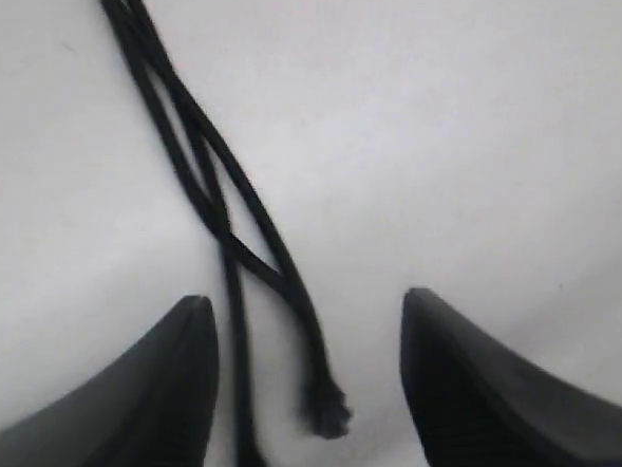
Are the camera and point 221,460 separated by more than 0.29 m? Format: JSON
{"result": false}
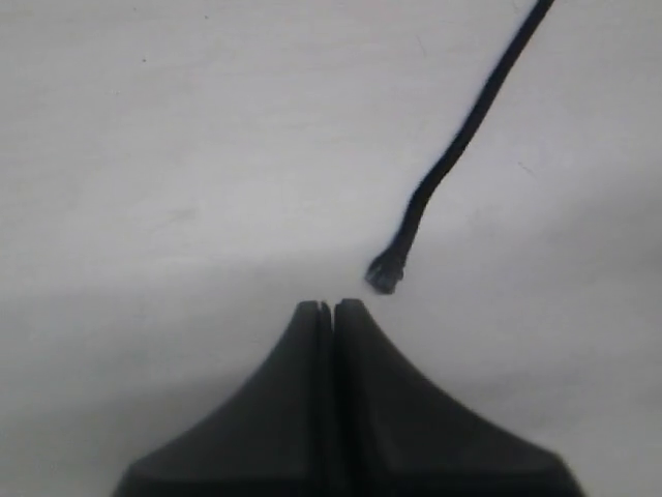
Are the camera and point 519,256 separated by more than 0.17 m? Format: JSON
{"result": true}
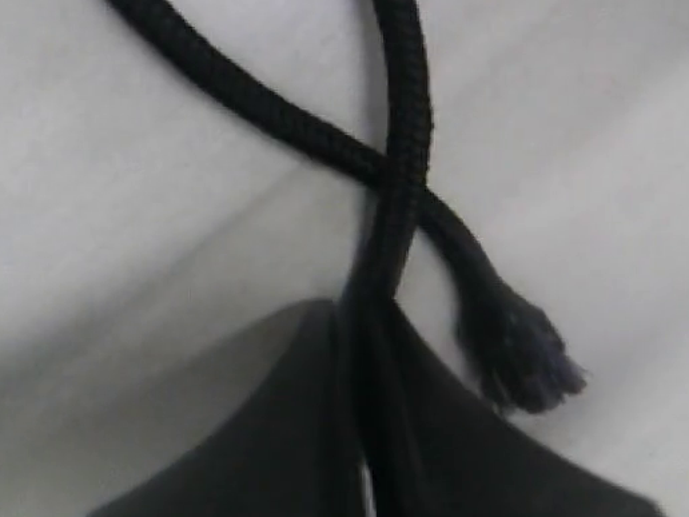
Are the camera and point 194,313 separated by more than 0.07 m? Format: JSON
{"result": true}
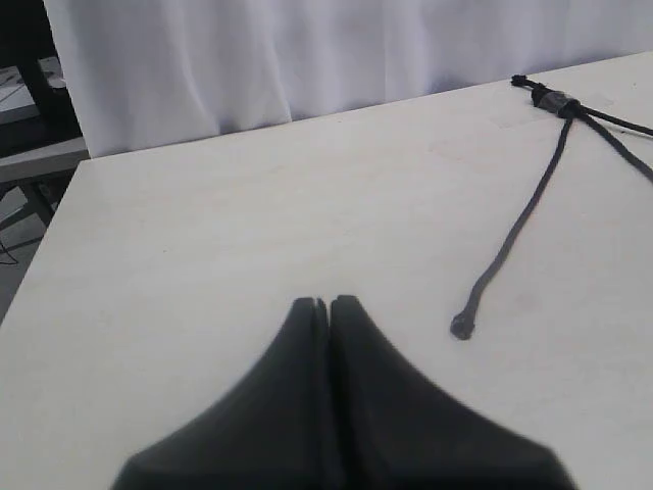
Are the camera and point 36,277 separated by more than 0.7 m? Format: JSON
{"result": false}
